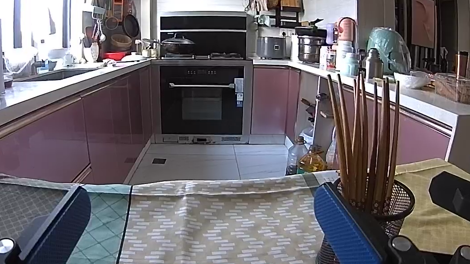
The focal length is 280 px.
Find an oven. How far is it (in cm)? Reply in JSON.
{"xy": [205, 99], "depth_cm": 249.2}
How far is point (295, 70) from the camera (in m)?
2.26
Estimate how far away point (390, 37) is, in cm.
142.2
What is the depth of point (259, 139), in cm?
257.0
